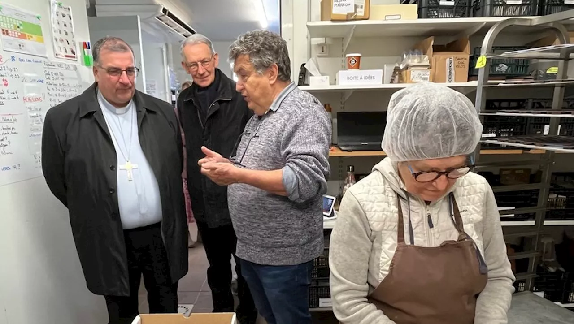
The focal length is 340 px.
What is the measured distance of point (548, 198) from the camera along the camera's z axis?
200 centimetres

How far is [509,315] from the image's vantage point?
4.67ft

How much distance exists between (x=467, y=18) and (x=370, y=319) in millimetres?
1778

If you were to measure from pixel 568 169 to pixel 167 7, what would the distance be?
14.4 feet

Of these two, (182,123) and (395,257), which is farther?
(182,123)

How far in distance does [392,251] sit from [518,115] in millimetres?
1085

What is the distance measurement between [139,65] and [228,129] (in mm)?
2206

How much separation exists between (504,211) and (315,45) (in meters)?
1.52

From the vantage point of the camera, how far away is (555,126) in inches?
72.6

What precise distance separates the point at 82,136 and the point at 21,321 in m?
0.90

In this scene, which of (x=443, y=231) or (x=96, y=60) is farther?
(x=96, y=60)

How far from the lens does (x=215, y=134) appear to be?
6.00 feet

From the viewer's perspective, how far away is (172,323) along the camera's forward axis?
3.87 ft

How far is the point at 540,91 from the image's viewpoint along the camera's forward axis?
2.27m

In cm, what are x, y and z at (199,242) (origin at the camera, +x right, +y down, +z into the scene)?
(-93, 86, 362)

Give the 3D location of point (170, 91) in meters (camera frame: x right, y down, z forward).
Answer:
(-1.92, -1.17, 5.62)

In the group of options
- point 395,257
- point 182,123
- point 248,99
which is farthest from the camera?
point 182,123

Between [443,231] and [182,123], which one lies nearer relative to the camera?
[443,231]

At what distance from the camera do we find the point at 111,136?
153cm

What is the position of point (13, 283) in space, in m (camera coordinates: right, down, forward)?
(-1.22, 0.54, 1.51)

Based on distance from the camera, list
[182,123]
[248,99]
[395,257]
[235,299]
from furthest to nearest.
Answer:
[235,299]
[182,123]
[248,99]
[395,257]

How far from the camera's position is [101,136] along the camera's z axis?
150 cm

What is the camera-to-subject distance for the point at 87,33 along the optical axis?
6.95ft
